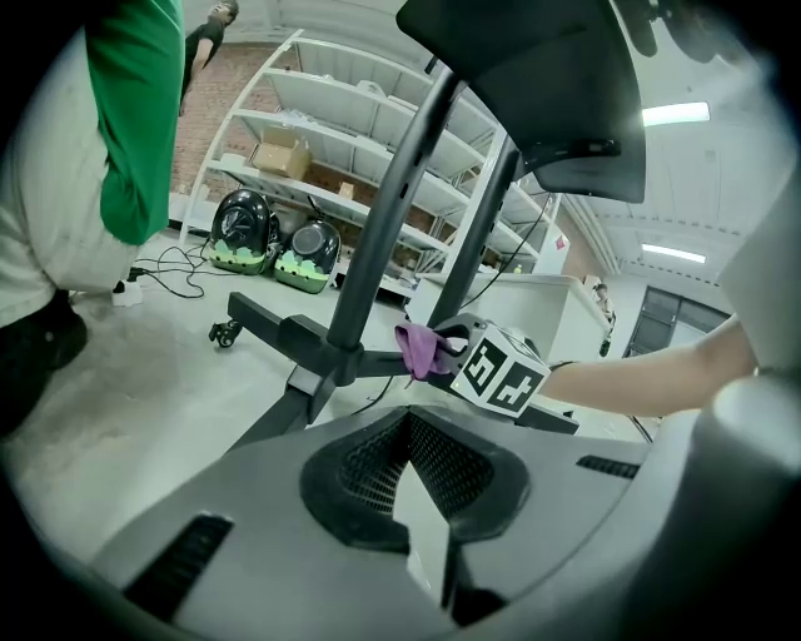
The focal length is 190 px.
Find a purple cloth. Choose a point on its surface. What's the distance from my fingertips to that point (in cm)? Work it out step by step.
Where the fingertips would meet: at (416, 403), depth ≈ 11.0 cm
Purple cloth: at (421, 343), depth ≈ 30.7 cm
Forward = object depth - fingertip depth = 30.7 - 11.0 = 19.7 cm
Right of the fingertips ≈ 2.2 cm
Down from the fingertips ≈ -0.8 cm
Distance = sqrt(forward^2 + right^2 + down^2) = sqrt(19.7^2 + 2.2^2 + (-0.8)^2) = 19.8 cm
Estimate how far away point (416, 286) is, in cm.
149.5
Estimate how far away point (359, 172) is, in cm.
142.7
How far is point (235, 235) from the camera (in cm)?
66.7
